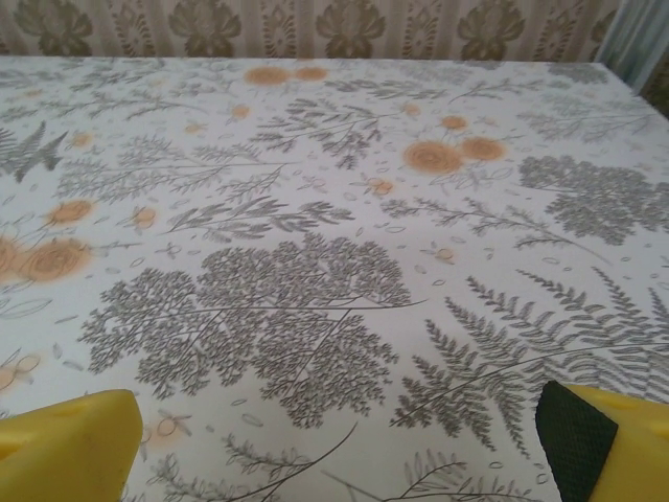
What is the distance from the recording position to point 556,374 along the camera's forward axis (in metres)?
0.180

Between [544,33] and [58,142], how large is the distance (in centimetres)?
45.3

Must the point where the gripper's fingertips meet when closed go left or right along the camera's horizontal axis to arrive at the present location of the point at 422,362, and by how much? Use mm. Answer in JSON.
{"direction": "right", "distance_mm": 37}

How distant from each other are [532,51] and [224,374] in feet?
1.445

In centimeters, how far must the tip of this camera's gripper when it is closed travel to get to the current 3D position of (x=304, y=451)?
7.5

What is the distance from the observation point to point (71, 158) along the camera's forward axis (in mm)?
279

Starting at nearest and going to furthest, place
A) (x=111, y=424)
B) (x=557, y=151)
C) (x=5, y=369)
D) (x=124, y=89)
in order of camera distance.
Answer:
(x=111, y=424) → (x=5, y=369) → (x=557, y=151) → (x=124, y=89)

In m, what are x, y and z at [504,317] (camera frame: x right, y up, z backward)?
(0.082, -0.033, -0.201)

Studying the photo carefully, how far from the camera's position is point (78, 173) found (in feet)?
0.880

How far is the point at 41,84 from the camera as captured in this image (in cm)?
35.2

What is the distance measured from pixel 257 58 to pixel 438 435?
374 mm

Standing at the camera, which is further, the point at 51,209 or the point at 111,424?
the point at 51,209

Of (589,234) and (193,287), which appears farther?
(589,234)

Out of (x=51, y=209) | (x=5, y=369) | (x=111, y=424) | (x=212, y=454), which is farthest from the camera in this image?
(x=51, y=209)

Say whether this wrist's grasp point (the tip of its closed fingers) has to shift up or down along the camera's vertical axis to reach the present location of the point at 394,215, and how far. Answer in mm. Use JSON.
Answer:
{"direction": "up", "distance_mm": 57}

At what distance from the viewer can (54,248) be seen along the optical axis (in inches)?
8.72

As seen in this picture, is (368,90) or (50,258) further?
(368,90)

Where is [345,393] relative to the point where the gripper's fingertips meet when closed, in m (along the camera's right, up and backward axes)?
(0.002, -0.024, -0.078)

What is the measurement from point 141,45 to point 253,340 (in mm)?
361

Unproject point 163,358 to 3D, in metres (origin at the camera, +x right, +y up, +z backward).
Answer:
(-0.077, -0.048, -0.180)

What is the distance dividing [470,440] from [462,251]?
10.4 cm

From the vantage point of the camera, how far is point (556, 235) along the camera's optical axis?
242 mm

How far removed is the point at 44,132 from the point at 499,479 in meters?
0.361

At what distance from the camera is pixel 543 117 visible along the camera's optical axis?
1.108 feet

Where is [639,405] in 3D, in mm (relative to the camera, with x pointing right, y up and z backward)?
(57, -29, -77)

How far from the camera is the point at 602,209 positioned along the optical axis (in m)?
0.259

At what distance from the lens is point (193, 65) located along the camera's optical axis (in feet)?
1.266
